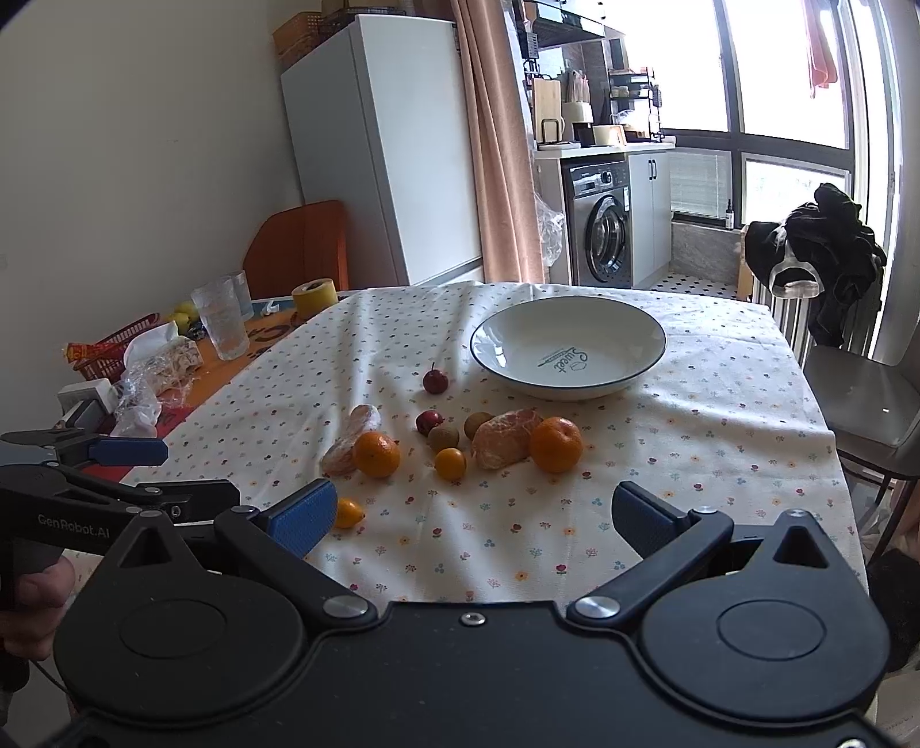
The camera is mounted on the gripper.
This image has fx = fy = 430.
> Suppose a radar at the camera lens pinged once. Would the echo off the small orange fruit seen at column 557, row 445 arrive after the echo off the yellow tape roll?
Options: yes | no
no
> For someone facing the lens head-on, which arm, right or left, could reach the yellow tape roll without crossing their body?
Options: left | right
right
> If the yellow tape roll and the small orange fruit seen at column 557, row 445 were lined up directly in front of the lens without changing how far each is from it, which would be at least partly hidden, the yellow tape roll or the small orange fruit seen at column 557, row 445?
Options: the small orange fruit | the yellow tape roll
the yellow tape roll
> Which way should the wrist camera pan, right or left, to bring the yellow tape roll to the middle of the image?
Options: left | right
left
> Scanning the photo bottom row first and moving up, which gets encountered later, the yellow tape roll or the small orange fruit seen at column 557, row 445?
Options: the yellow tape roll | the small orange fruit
the yellow tape roll
